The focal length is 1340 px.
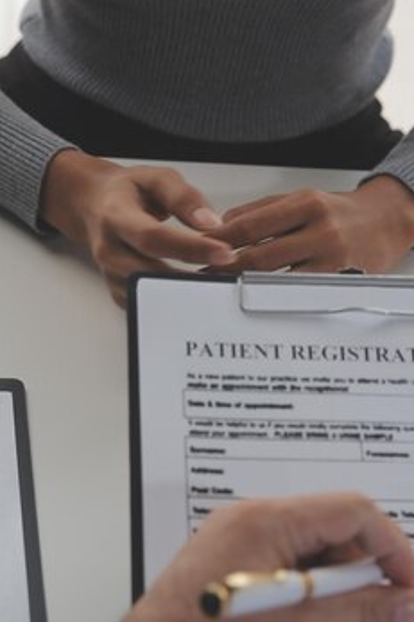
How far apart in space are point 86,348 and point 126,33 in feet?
1.32

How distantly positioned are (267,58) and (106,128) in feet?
0.51

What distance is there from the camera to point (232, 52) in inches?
44.5

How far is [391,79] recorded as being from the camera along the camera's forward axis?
2.32 meters

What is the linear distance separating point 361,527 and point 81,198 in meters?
0.37

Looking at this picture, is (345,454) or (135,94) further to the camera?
(135,94)

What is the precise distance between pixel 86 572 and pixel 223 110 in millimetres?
581

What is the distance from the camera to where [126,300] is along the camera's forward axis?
0.79 metres

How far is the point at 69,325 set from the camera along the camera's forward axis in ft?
2.74

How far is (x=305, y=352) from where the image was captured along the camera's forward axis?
0.74 m

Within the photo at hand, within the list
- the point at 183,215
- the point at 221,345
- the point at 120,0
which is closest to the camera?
the point at 221,345

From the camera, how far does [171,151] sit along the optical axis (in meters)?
1.17

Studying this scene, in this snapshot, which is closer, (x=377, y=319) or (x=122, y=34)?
(x=377, y=319)

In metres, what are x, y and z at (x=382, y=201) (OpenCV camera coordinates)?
(0.12, -0.08, 0.93)

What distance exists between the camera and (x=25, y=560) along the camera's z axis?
2.23 feet

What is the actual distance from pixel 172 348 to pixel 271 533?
17 centimetres

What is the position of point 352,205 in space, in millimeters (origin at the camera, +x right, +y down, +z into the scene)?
(100, -72, 912)

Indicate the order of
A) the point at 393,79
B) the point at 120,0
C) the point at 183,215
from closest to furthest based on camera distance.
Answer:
1. the point at 183,215
2. the point at 120,0
3. the point at 393,79

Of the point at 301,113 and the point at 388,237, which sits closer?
the point at 388,237

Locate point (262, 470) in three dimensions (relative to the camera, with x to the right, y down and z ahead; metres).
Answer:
(0.03, 0.08, 0.69)

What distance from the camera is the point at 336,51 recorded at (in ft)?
3.83

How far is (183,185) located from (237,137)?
1.03 ft

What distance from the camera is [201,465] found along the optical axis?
2.24ft
